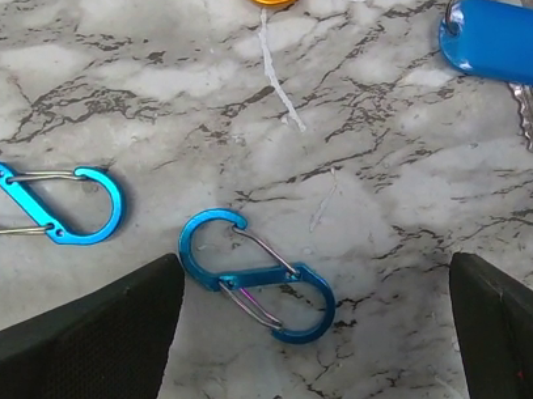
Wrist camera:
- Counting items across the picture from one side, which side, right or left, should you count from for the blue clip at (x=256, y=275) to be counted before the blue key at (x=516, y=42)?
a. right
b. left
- b
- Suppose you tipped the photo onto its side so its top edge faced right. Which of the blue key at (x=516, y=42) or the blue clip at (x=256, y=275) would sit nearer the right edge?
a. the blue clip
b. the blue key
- b
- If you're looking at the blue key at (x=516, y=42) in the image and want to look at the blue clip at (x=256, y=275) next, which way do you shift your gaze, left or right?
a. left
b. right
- a
